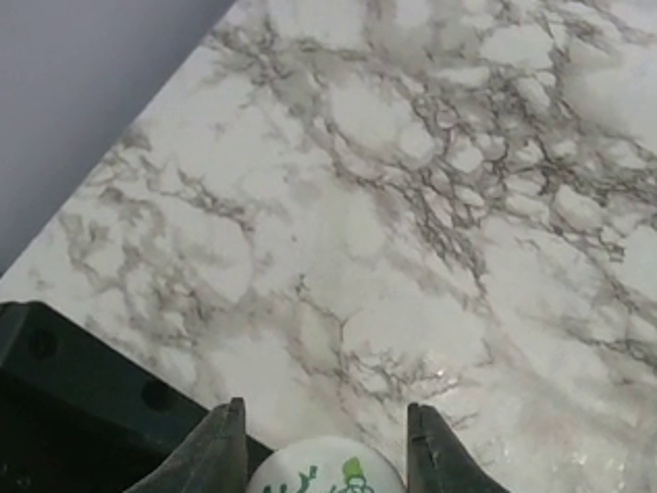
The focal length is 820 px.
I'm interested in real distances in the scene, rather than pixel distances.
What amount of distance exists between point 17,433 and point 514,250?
39.4cm

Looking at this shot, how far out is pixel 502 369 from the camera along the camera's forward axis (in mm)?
511

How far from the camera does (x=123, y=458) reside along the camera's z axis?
0.761ft

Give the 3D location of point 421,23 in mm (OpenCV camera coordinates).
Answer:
(74, -176, 664)

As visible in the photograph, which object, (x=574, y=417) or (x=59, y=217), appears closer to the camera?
(x=574, y=417)

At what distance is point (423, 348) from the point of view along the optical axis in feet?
1.769

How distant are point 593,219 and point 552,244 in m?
0.031

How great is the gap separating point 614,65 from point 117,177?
0.417 metres

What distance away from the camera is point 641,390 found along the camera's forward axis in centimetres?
47.2

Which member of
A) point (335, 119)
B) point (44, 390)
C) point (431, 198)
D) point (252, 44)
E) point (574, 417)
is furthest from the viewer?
point (252, 44)

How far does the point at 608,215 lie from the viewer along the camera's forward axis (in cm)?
52.9

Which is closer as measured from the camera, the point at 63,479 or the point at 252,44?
the point at 63,479

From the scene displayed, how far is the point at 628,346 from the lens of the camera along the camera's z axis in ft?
1.594

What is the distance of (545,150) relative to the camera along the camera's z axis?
0.569m

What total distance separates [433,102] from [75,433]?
1.501ft

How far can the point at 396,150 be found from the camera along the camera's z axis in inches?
24.37

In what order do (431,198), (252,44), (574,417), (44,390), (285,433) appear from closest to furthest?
(44,390), (574,417), (285,433), (431,198), (252,44)

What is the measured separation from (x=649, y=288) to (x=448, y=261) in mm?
134

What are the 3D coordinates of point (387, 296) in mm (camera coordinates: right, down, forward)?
(42, 35, 567)

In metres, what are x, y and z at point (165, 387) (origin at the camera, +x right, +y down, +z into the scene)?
(-0.045, 0.039, 0.223)

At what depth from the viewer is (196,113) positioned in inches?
28.31

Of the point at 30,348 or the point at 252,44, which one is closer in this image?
the point at 30,348

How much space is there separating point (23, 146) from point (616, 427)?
21.23 inches
